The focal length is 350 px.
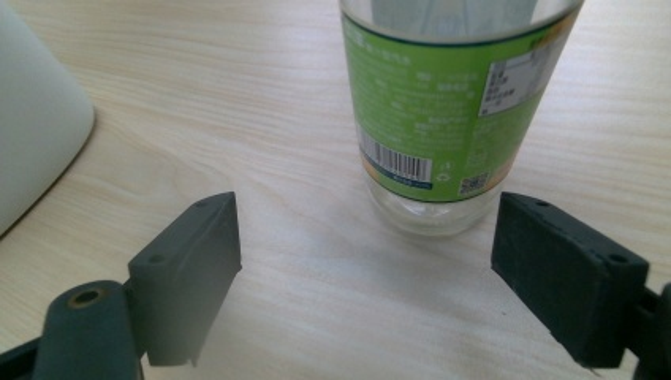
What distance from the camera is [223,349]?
142 mm

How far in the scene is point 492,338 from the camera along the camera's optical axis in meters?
0.130

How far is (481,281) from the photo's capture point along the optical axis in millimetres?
142

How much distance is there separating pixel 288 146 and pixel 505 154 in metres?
0.123

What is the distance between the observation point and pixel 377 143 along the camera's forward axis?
0.377ft

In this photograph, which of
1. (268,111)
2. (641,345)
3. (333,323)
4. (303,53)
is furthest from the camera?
(303,53)

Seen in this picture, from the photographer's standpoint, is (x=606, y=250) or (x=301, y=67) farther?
(x=301, y=67)

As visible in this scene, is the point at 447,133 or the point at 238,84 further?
the point at 238,84

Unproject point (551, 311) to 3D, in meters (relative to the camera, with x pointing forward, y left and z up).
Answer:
(0.078, -0.049, -0.028)

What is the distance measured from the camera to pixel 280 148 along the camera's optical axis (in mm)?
201

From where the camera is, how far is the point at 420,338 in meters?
0.134

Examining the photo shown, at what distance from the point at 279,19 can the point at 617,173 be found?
25.4 cm

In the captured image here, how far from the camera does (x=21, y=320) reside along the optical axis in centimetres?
16.5

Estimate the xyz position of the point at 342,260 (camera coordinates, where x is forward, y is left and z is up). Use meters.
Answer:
(0.157, -0.004, -0.032)

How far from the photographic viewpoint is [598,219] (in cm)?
15.0

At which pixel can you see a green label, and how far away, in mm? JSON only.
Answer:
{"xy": [442, 102], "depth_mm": 89}

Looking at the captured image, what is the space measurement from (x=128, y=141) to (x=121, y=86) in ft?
0.227

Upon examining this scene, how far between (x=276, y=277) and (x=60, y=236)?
13.1 cm
